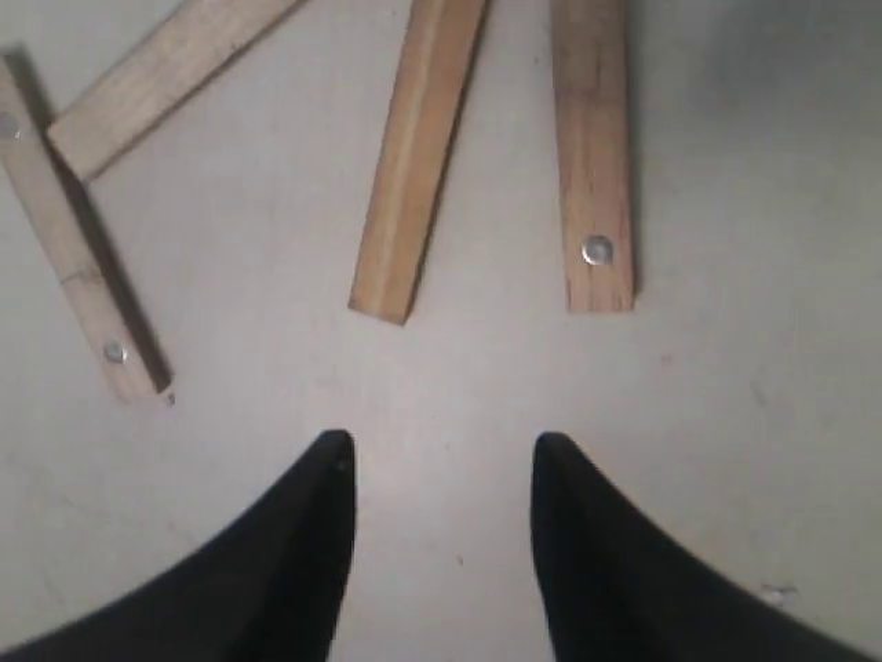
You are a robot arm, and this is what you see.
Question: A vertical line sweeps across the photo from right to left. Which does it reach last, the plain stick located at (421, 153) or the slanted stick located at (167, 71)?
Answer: The slanted stick.

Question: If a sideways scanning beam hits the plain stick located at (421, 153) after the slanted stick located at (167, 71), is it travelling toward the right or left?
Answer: Right.

